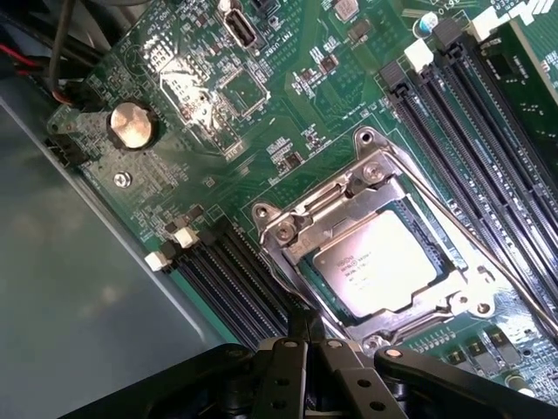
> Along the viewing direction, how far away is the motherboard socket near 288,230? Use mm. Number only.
154
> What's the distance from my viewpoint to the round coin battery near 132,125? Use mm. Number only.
152
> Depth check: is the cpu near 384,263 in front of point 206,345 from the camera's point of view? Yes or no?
yes
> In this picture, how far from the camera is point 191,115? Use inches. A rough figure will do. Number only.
6
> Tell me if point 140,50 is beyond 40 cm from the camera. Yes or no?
no
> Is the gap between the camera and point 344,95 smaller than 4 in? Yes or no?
no
